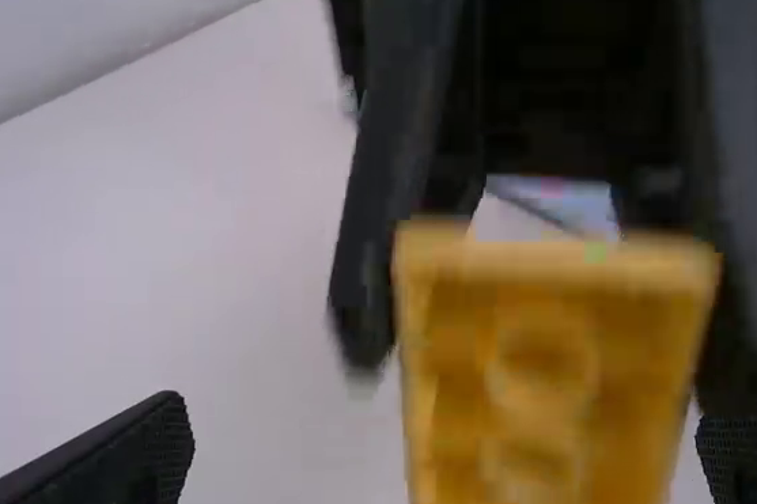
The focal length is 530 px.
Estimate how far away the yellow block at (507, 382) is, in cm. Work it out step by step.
Real size ≈ 3.1 cm
Edge pixels: (402, 382), (691, 382)
Size in the image = 691 - 402 = 289 px
Distance = focal length · real size / size in the image = 530 · 3.1 / 289 = 5.7 cm
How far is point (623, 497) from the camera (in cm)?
6.2
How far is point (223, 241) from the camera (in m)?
0.374
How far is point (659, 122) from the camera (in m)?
0.115
